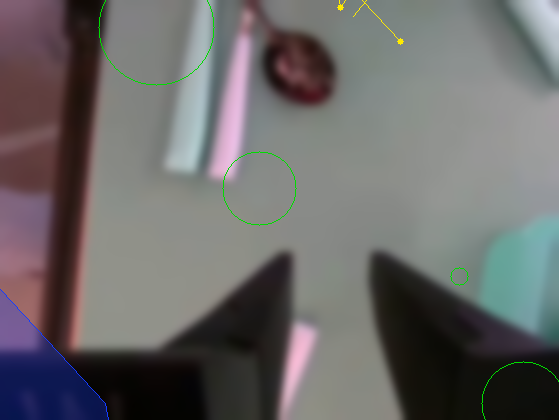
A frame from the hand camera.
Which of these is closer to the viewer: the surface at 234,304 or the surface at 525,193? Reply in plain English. The surface at 234,304 sits closer.
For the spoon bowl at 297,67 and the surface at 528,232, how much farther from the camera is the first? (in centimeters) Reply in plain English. by 5.1 cm
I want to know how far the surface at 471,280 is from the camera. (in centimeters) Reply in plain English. Roughly 21.3 cm from the viewpoint.
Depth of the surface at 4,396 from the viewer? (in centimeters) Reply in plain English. Close to 3.6 cm.
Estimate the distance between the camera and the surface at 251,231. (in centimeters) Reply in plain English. I'd say 22.7 cm.
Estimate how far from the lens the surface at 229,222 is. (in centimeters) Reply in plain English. Maybe 22.9 cm.
